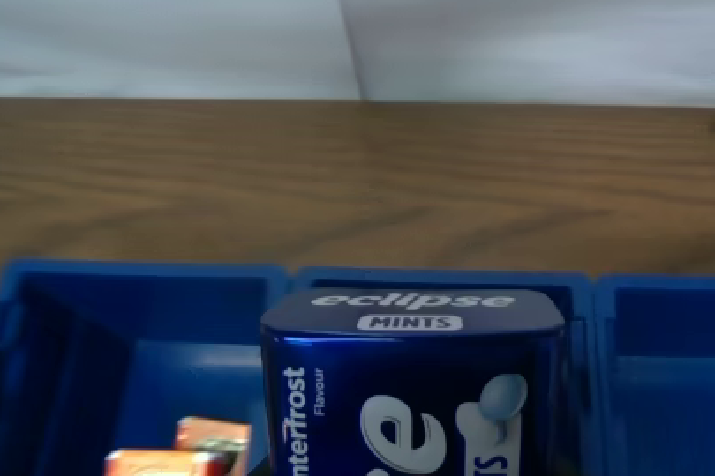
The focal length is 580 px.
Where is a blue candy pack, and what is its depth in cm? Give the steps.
Pixel: (413, 372)
Opposite edges: (270, 439), (549, 439)
Apparent span = 549 - 270 = 279 px
True span ≈ 3.6 cm
Distance = focal length · true span / apparent span = 580 · 3.6 / 279 = 7.5 cm
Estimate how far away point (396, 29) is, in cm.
26.1
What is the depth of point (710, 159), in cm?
30.1
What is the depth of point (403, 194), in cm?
29.7
